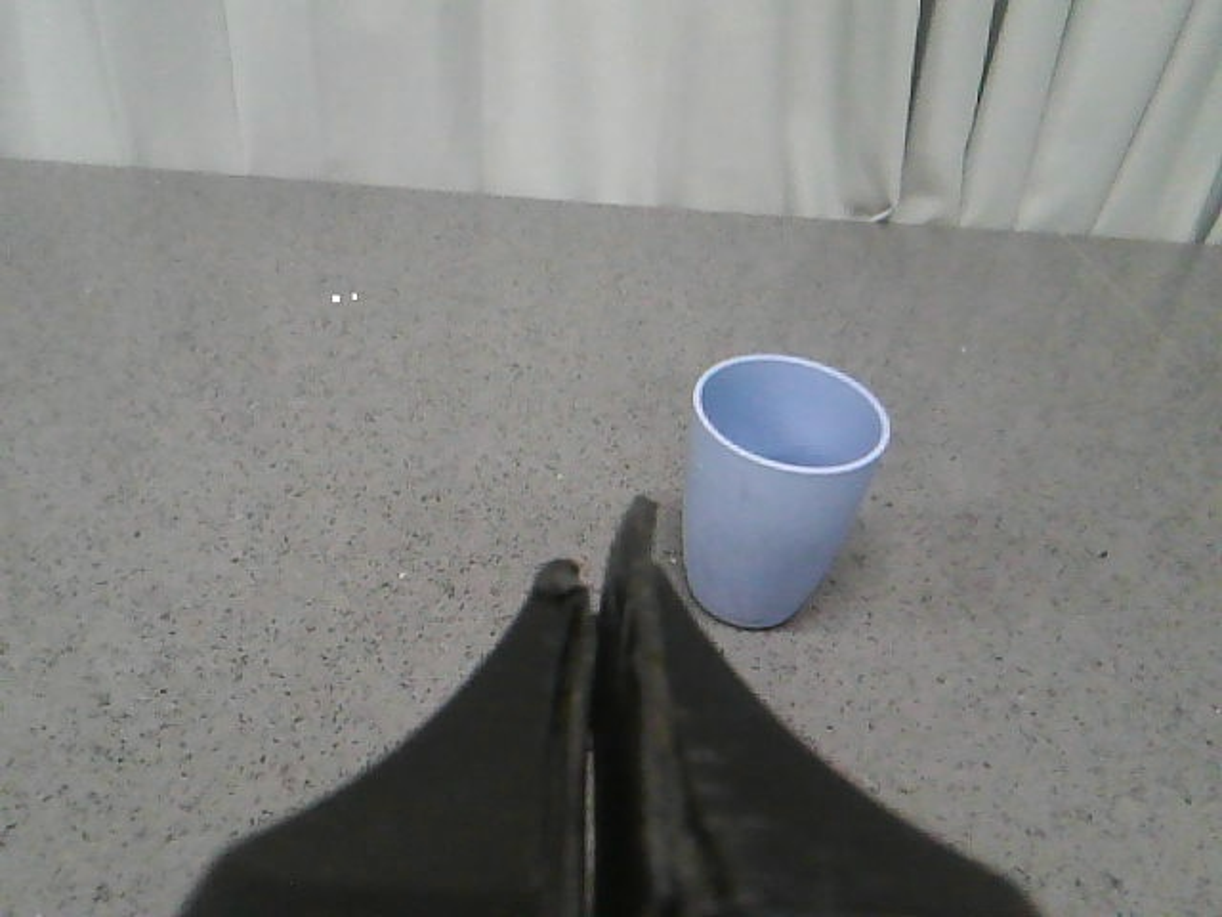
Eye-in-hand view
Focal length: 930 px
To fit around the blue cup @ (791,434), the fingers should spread 6.9 cm.
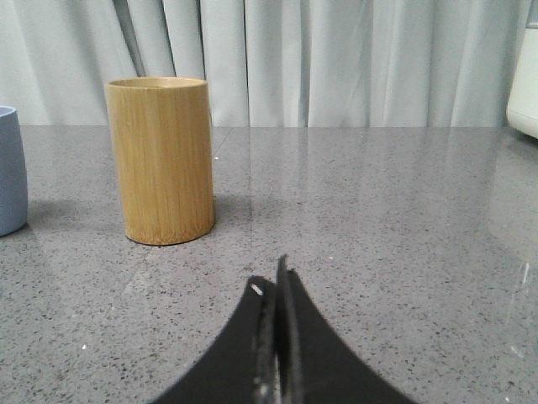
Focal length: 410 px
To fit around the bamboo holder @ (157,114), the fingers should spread 7.6 cm.
